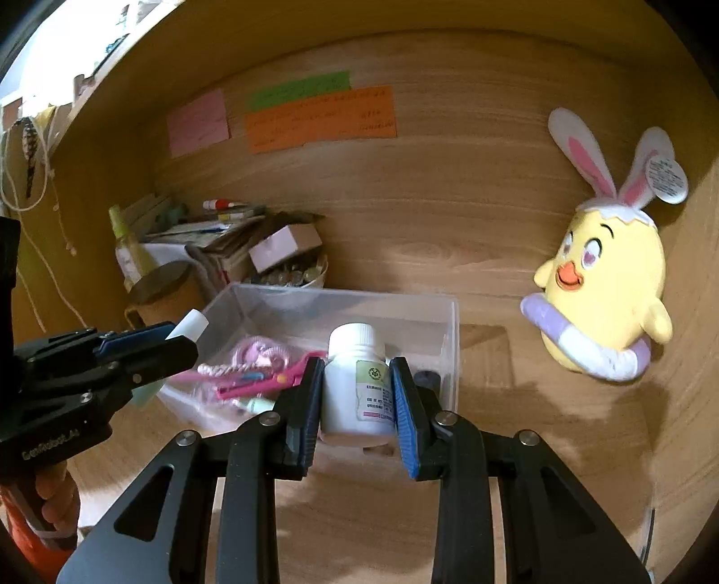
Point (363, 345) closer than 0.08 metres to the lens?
No.

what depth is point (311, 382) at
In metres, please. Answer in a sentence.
The camera sees point (311, 382) at a depth of 0.098 metres.

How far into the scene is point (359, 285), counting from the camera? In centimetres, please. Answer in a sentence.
Measured from the camera, point (359, 285) is 41.3 centimetres away.

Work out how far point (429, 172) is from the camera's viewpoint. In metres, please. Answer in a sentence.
Point (429, 172) lies at roughly 0.293 metres from the camera.

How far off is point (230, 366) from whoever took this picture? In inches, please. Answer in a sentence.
Looking through the camera, point (230, 366) is about 9.2 inches away.

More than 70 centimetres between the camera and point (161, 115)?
No.

